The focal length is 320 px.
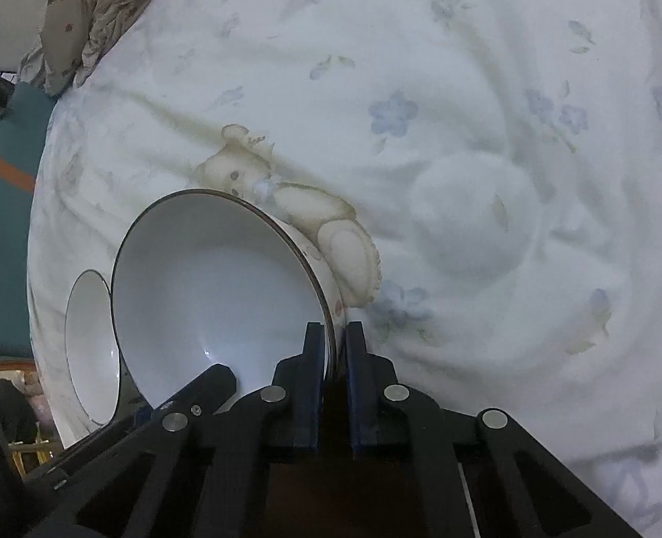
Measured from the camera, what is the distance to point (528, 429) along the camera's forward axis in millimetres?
88

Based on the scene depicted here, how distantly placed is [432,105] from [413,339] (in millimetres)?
98

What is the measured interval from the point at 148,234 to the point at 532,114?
17.6 centimetres

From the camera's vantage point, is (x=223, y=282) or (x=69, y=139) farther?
(x=69, y=139)

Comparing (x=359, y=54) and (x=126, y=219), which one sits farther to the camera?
(x=126, y=219)

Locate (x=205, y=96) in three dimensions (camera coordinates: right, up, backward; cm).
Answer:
(-8.9, 11.9, -18.7)

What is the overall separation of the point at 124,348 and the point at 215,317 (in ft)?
0.17

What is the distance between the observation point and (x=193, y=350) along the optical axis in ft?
0.51

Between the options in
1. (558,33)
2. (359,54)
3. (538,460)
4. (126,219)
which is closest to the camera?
(538,460)

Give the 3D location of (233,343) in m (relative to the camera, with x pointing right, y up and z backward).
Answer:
(-0.050, -0.039, -0.156)

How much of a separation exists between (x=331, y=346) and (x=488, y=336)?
0.06 meters

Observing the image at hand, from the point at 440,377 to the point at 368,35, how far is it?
0.562ft

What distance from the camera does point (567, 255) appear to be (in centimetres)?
9.3

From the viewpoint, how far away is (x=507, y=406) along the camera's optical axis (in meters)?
0.10

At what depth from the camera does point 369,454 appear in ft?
0.21

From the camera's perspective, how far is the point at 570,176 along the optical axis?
0.09m

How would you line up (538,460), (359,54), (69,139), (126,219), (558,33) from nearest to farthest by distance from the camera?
1. (538,460)
2. (558,33)
3. (359,54)
4. (126,219)
5. (69,139)

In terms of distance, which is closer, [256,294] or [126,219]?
[256,294]

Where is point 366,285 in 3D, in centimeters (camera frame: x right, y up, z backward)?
(1.4, -0.7, -12.9)

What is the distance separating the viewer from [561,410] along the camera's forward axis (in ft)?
0.27

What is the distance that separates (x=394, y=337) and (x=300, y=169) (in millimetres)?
84

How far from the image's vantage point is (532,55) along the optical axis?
0.318 feet

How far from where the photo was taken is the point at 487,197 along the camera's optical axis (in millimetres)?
109
